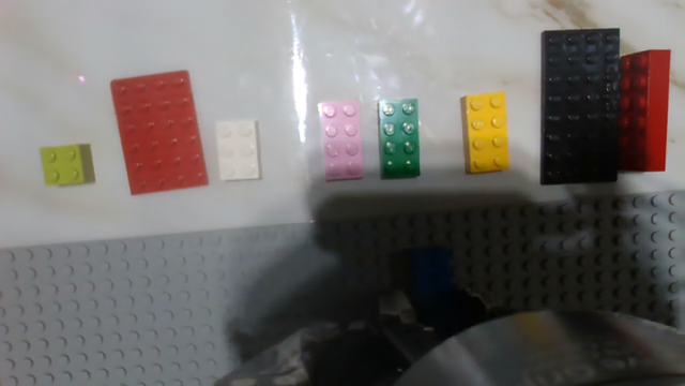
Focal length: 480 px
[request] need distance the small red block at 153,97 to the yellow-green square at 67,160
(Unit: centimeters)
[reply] The distance of the small red block at 153,97 from the yellow-green square at 67,160 is about 4.2 cm.
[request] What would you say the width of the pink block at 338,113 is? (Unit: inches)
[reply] The physical width of the pink block at 338,113 comes out to 0.6 in.
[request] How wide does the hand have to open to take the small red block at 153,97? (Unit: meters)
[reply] For the small red block at 153,97, the width is 0.031 m.
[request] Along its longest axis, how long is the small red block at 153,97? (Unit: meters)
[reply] Measured along its longest side, the small red block at 153,97 is about 0.047 m.
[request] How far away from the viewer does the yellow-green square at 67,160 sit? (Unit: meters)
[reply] The distance from the camera to the yellow-green square at 67,160 is 0.193 m.
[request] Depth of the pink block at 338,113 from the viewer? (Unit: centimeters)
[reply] From the lens, the pink block at 338,113 is about 19.7 cm away.
